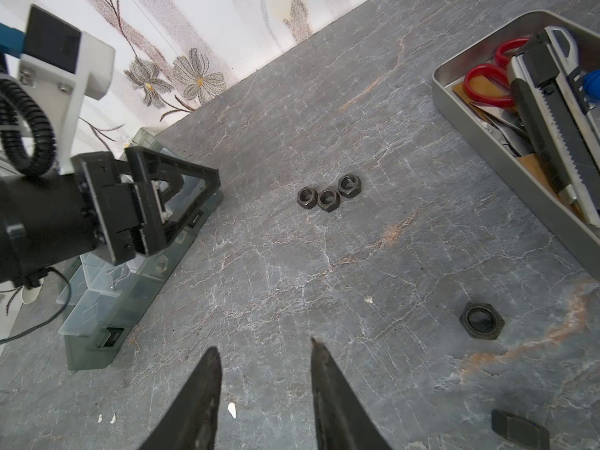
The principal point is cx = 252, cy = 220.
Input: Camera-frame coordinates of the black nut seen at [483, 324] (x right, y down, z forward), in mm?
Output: (147, 68, 171)
